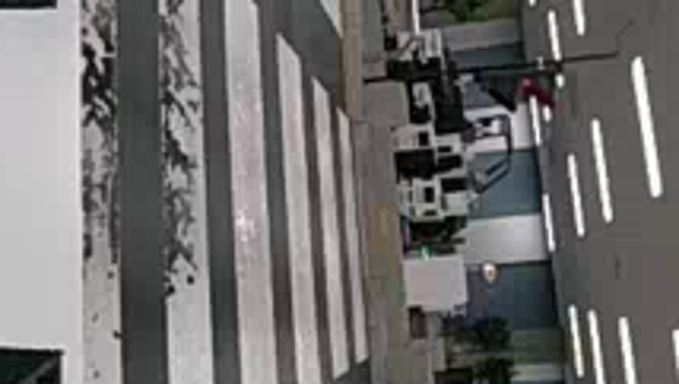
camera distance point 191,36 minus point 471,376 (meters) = -11.6
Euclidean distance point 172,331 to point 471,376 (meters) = 12.9
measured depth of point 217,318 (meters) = 2.9
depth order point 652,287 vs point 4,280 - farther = point 652,287
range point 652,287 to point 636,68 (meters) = 2.1
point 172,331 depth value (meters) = 2.5
